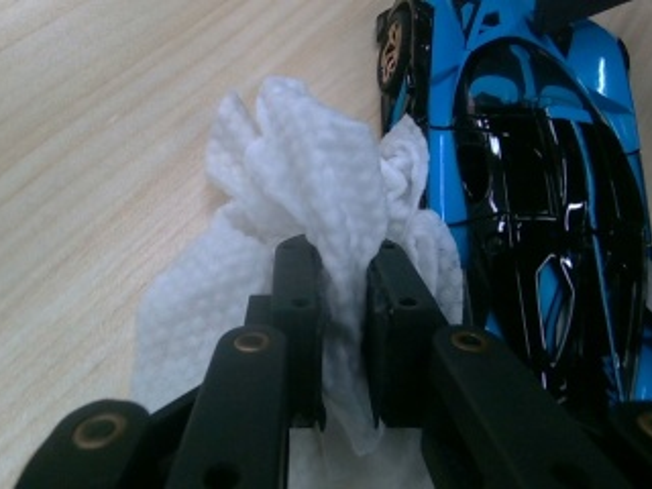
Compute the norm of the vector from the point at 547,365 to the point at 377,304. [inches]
About 1.7 inches.

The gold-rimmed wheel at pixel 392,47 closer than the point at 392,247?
No.

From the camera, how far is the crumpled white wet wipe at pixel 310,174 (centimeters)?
About 9.0 centimeters.

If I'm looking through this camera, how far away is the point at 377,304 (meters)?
About 0.076 meters.

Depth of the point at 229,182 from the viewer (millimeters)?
About 103 millimeters.

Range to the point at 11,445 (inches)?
About 3.5 inches.

